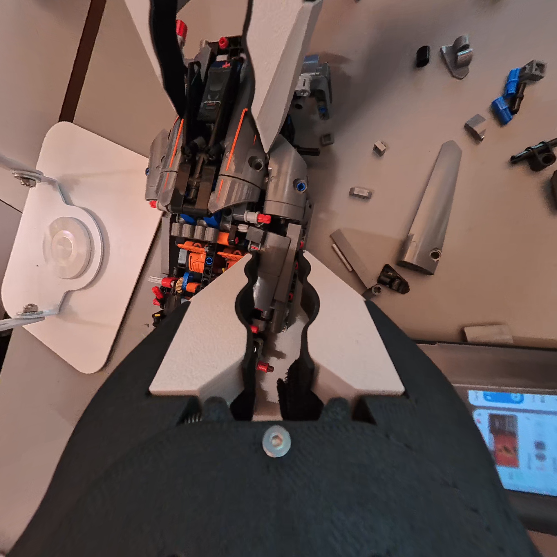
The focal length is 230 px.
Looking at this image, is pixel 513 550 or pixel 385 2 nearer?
pixel 513 550

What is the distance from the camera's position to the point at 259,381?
196mm

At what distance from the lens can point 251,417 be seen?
196mm

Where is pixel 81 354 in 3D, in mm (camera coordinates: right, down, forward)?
(-205, 80, 243)

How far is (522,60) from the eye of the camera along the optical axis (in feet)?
0.47

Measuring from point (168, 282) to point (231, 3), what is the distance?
231 millimetres

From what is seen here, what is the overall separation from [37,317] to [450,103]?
392mm

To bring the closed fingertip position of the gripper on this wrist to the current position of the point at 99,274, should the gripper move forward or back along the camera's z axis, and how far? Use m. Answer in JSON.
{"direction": "forward", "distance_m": 0.081}

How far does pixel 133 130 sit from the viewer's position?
220 mm

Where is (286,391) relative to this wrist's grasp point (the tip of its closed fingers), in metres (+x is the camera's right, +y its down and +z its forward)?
(0.006, 0.105, 0.034)

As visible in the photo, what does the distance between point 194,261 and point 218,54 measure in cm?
13.3

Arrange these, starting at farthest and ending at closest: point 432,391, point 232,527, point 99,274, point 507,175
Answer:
point 99,274 → point 507,175 → point 432,391 → point 232,527

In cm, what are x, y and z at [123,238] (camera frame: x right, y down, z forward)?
(-14.8, -3.8, 22.4)

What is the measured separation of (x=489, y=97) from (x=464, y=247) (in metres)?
0.09

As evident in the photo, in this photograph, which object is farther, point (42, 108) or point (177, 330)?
point (42, 108)

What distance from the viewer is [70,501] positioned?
0.145ft

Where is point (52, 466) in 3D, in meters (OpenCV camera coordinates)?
(-0.257, 0.213, 0.265)

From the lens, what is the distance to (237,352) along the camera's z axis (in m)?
0.07

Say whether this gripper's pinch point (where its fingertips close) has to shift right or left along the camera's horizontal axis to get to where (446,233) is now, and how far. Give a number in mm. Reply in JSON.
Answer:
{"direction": "right", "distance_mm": 112}

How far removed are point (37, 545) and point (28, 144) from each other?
373mm

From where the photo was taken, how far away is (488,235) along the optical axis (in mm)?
151

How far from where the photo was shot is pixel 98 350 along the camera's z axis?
0.24 m

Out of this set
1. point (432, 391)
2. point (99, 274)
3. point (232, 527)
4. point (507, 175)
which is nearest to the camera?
point (232, 527)

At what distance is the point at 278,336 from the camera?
0.19 meters

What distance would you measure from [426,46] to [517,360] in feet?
0.67

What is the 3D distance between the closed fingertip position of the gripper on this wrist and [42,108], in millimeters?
317

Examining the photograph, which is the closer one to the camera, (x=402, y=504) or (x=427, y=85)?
(x=402, y=504)
